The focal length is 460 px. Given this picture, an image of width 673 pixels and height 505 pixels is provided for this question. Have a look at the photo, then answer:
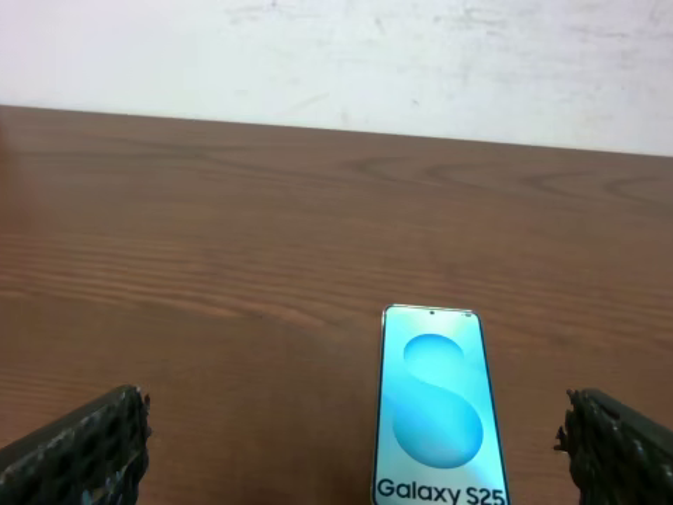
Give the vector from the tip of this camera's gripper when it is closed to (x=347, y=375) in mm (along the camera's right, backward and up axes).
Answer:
(4, -198, -45)

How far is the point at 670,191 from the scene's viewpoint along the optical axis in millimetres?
502

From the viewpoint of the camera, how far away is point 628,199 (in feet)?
1.589

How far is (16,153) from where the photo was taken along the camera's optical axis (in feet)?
1.744

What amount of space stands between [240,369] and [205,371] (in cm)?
2.2

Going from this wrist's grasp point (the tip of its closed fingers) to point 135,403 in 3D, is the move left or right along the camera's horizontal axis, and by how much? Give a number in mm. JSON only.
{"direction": "left", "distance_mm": 46}

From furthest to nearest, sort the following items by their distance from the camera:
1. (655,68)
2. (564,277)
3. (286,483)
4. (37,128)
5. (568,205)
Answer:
(37,128) > (655,68) > (568,205) > (564,277) > (286,483)

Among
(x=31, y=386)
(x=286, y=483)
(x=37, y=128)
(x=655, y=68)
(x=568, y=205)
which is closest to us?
(x=286, y=483)

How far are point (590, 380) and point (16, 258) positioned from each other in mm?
444

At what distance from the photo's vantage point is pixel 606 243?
0.417 meters

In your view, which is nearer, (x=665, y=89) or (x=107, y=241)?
(x=107, y=241)

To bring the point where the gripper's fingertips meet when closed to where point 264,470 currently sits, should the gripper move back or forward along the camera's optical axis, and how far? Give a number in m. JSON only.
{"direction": "forward", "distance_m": 0.147}

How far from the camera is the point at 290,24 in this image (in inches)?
21.43

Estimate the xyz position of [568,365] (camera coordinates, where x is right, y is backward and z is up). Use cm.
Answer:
(15.7, -30.1, -7.7)

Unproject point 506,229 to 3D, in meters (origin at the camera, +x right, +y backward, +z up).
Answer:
(0.164, -0.430, 0.022)

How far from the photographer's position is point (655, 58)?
0.517 meters

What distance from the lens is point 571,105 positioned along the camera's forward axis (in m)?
0.560

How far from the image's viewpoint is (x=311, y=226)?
1.401 feet

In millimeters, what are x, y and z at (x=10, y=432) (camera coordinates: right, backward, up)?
(-181, -258, -100)

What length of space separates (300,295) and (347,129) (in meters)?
0.331

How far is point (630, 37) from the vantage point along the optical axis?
0.507 m

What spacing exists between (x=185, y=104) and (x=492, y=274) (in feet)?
1.528

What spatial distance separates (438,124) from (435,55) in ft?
0.284

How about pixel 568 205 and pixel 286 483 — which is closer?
pixel 286 483

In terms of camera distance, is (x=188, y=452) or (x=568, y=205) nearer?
(x=188, y=452)

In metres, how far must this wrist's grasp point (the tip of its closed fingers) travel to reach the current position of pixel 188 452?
0.191

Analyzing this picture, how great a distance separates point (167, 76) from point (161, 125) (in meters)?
0.063
